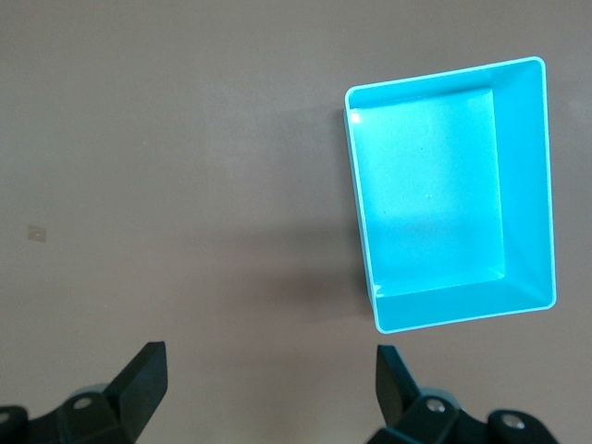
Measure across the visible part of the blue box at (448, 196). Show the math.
Physical size ≈ 24.5 cm
Endpoints: (357, 209), (549, 182)
Apparent size = √((549 - 357)² + (209 - 182)²) = 194 px
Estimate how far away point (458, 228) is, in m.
0.55
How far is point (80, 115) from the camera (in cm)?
53.5
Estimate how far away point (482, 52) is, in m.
0.52
